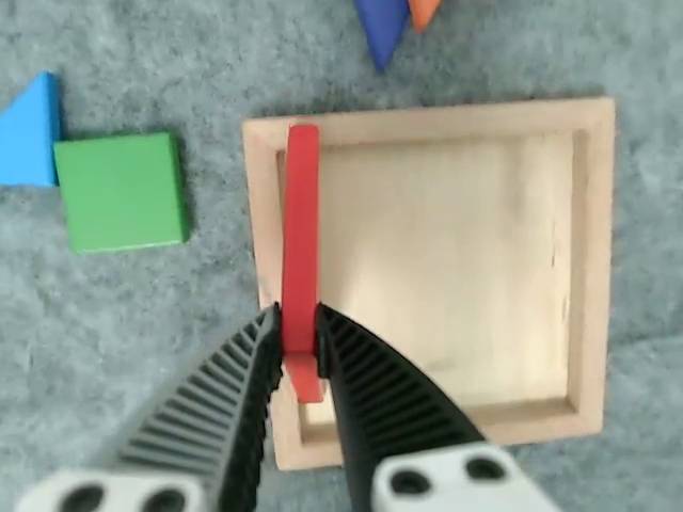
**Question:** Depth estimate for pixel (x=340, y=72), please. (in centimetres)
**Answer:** Around 14cm

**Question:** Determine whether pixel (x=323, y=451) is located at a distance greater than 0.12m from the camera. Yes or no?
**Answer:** Yes

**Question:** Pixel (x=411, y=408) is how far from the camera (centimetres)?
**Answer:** Around 9cm

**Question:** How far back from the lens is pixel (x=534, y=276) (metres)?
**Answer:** Around 0.15m

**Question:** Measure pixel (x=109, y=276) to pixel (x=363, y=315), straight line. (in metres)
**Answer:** Around 0.08m

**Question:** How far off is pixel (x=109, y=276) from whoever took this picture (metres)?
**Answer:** Around 0.15m

